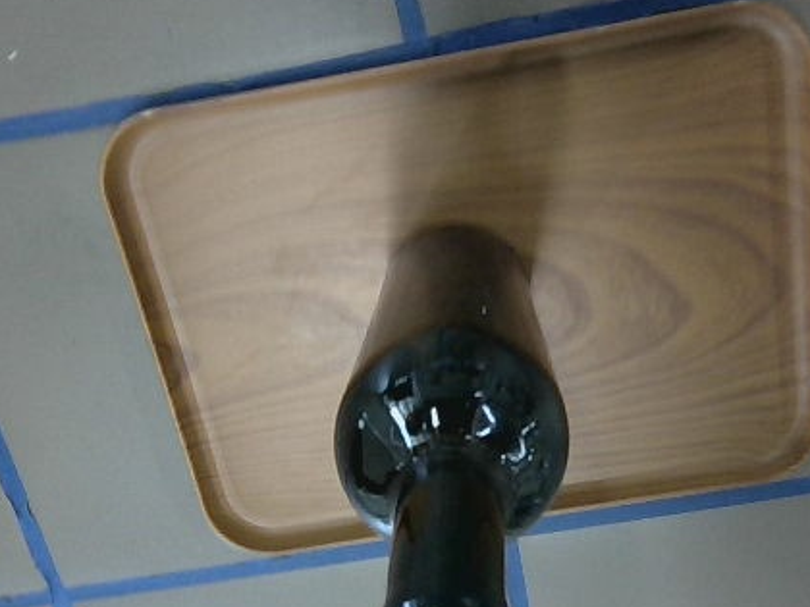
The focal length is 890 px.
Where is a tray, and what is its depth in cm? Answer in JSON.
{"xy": [639, 153], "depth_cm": 39.7}
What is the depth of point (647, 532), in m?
0.468
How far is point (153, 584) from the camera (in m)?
0.478
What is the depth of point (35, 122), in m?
0.393
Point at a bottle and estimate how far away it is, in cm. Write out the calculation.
Position in the image: (450, 417)
Endpoints: (336, 442), (548, 500)
Apparent size = sqrt((548 - 336)^2 + (500 - 442)^2) = 220 px
True size ≈ 6.3 cm
Depth = focal length * true size / apparent size = 890 * 6.3 / 220 = 25.5 cm
